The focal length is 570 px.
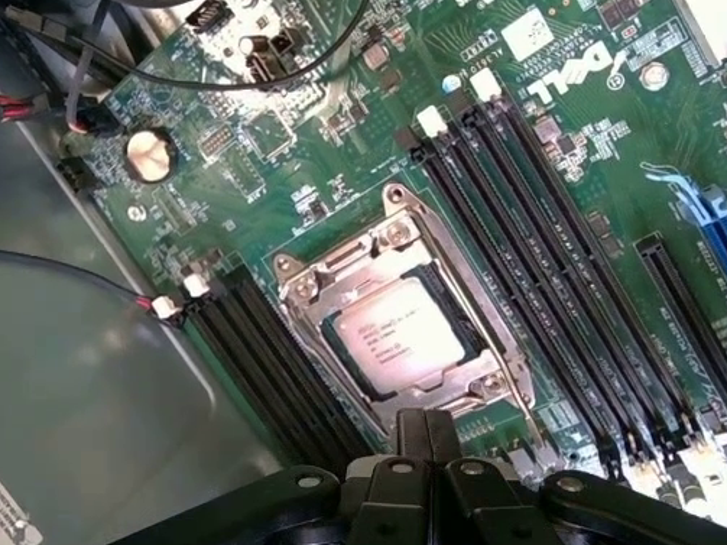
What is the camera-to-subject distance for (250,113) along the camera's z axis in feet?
0.722

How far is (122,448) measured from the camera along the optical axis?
0.700ft

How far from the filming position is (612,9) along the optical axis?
173mm

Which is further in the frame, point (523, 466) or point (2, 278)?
point (523, 466)

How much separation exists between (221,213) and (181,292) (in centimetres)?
3.7

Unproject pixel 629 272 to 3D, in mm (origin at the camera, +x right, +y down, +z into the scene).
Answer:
(94, 0, 198)

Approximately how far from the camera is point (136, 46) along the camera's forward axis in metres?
0.242

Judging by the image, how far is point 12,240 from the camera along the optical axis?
0.216m

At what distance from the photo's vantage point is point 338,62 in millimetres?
204

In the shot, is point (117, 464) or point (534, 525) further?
point (117, 464)

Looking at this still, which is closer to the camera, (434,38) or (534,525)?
(534,525)

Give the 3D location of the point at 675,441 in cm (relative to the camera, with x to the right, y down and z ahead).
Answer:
(11.5, 6.2, 20.4)

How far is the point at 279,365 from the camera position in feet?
0.817

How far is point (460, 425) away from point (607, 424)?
0.058 m

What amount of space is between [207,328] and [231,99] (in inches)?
3.90

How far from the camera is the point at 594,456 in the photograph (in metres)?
0.224

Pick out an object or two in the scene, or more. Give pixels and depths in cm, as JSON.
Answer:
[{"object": "socket", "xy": [396, 321], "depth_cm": 22.2}, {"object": "motherboard", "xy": [570, 179], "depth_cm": 19.4}]

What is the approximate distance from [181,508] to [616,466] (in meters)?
0.168
